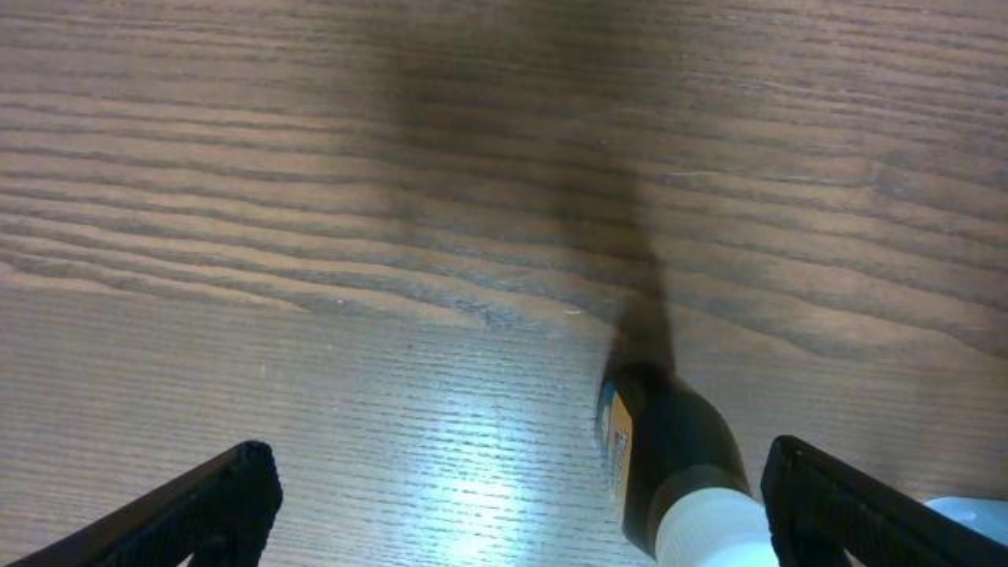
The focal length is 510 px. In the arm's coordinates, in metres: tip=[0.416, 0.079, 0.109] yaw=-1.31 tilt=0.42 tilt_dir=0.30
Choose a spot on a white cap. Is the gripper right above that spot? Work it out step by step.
White cap: at (715, 528)
Going straight down, the gripper lands at: (511, 353)
Offset right in the picture ≈ 0.044 m
Offset up in the picture ≈ -0.017 m
Picture right, in the arm's axes = (cos(yaw), sin(yaw)) = (cos(-1.31), sin(-1.31)) = (0.258, -0.966)
Picture up, in the arm's axes = (-sin(yaw), cos(yaw)) = (0.966, 0.258)
Move = offset right * picture right + offset up * picture up = 0.044 * (0.258, -0.966) + (-0.017) * (0.966, 0.258) = (-0.005, -0.047) m
Target = tip + move = (0.416, 0.079) + (-0.005, -0.047) = (0.411, 0.032) m
Length of the move = sqrt((-0.005)^2 + (-0.047)^2) = 0.047 m
Lined up (within 0.02 m)? 0.047 >= 0.02, so no
